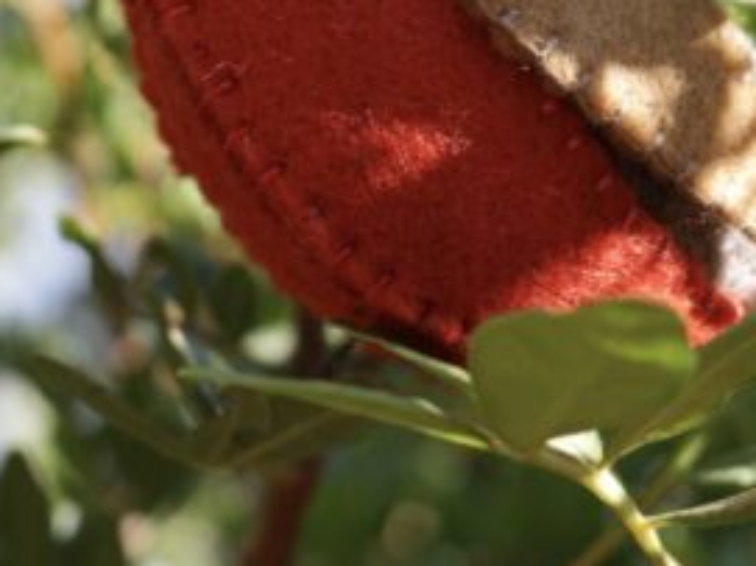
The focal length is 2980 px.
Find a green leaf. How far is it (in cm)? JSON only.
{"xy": [347, 402], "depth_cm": 29.1}
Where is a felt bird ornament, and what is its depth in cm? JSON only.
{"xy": [442, 32], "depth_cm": 32.4}
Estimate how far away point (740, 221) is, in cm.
33.0
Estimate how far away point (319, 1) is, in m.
0.323
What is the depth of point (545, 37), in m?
0.322
